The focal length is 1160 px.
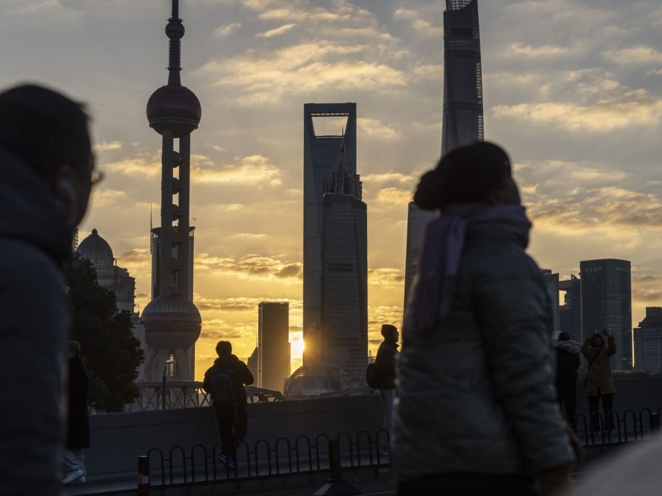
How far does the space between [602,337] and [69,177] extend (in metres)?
18.4

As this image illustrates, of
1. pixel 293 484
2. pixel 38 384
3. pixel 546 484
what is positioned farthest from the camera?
pixel 293 484

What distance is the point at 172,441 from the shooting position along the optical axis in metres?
17.7

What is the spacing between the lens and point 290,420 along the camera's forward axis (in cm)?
1893

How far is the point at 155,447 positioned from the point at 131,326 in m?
38.1

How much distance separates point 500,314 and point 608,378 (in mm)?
17044

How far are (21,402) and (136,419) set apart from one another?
15.6m

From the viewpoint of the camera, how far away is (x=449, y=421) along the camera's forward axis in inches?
139

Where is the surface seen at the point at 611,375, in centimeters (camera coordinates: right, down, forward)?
(491, 224, 2025)

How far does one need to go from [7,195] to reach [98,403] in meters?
46.2

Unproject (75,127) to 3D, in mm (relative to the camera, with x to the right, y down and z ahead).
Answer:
(-589, -278, 2681)

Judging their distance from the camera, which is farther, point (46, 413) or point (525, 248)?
point (525, 248)

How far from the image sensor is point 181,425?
17795mm

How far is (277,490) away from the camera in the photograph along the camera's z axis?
1672 cm

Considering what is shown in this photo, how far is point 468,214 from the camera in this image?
148 inches

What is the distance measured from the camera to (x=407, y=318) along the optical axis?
380 centimetres

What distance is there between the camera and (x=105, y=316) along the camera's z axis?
53.0m

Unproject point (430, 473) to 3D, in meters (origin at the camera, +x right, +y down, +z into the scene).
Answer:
(0.31, 0.70, 3.57)

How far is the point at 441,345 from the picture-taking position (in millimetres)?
3621

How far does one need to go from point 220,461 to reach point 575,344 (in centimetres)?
625

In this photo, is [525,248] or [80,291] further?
[80,291]

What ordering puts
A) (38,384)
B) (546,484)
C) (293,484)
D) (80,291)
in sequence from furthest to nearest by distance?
(80,291)
(293,484)
(546,484)
(38,384)

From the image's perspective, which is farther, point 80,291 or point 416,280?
point 80,291
